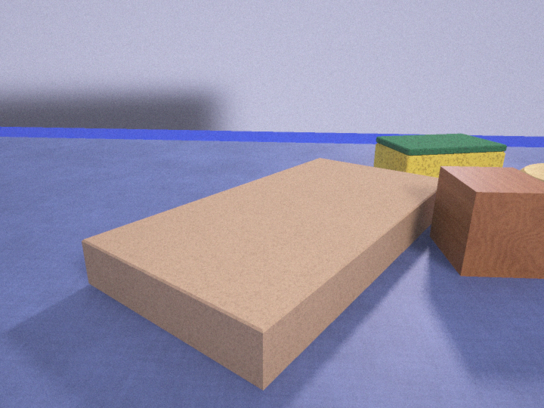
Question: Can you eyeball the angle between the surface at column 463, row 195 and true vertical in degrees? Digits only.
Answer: 0

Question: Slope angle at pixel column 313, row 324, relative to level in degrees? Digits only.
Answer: 90

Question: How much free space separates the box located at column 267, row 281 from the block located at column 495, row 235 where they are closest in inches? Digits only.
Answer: 0.2

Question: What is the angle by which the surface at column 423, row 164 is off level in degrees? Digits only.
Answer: 90

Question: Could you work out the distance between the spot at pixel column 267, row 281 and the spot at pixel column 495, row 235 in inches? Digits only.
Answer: 5.0

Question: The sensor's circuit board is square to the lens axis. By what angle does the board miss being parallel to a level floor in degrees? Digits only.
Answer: 70

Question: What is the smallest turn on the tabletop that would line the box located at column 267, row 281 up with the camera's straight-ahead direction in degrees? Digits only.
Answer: 37

